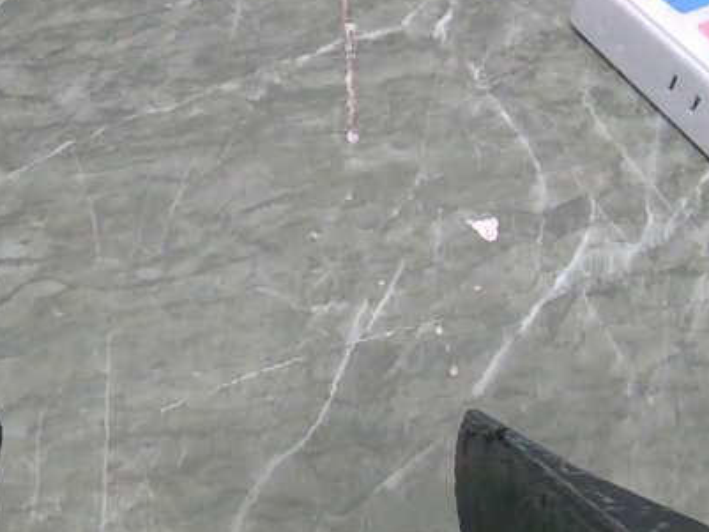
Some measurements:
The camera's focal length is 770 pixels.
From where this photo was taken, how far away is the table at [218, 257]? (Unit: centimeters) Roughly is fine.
28 cm

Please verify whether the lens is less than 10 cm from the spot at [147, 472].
nope

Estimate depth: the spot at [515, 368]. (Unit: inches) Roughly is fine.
10 in

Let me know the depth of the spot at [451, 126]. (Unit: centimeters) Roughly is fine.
32 cm

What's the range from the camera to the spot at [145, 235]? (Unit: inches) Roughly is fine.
11 in

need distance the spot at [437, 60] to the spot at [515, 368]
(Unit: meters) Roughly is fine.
0.15 m

